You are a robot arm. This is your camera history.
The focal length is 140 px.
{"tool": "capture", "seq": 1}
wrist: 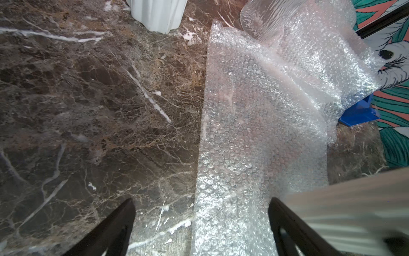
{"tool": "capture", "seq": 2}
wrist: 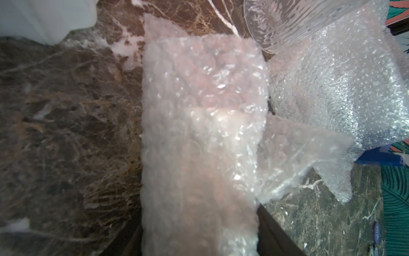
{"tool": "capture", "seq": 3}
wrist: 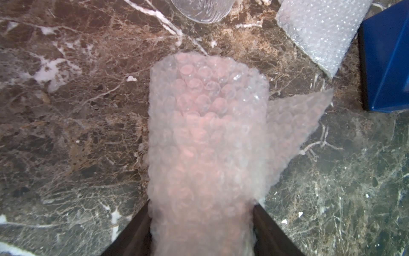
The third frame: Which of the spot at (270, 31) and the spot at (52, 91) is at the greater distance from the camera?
The spot at (270, 31) is deeper.

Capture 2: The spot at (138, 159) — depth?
Approximately 10.3 cm.

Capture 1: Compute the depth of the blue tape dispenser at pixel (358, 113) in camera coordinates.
Its depth is about 35.7 cm.

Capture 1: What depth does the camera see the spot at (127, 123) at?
17.8 cm.

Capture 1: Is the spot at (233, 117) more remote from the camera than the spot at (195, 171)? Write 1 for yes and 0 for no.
1

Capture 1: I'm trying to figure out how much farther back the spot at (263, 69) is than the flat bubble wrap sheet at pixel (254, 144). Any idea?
It's 4.8 cm deeper.

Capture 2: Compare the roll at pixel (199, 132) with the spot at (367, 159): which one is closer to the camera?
The roll at pixel (199, 132) is in front.

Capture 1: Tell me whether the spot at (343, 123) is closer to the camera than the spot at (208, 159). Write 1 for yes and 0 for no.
0

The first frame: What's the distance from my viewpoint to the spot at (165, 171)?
Looks like 18.5 cm.

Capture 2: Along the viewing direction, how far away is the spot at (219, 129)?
6.8 cm from the camera.

